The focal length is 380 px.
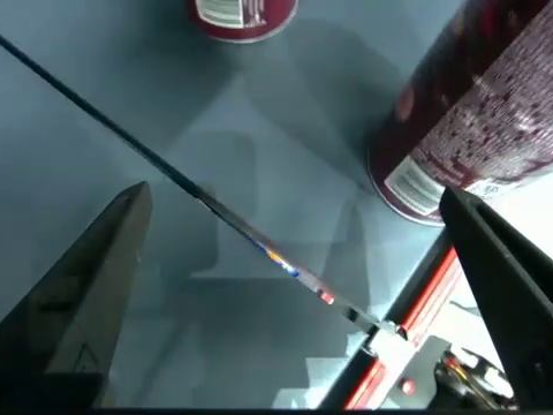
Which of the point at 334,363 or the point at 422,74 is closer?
the point at 422,74

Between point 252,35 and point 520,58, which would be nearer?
point 520,58

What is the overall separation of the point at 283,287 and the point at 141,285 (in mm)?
69

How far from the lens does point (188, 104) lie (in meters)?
0.21

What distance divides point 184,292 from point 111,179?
0.237 ft

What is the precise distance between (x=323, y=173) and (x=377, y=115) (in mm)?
45

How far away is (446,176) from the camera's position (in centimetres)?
14.7

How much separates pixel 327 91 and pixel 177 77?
85 mm

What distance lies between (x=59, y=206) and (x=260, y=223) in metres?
0.10

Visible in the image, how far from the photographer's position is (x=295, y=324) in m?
0.18

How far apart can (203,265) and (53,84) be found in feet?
0.45

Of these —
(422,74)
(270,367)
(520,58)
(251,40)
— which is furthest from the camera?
(251,40)

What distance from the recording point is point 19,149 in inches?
8.06

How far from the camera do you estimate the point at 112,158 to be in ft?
0.67

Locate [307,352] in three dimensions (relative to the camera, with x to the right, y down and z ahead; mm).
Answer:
(14, 67, 176)

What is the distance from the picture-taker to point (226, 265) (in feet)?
0.62

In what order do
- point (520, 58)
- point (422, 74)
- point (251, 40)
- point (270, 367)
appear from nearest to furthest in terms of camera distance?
point (520, 58) → point (422, 74) → point (270, 367) → point (251, 40)

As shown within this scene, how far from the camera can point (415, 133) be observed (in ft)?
0.48

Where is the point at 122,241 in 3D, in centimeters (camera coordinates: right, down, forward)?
(-4.1, 0.9, 10.1)

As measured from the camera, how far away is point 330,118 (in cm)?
21.0

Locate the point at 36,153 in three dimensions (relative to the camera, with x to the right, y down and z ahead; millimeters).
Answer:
(-129, -29, 204)

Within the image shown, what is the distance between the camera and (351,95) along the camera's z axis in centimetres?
21.3
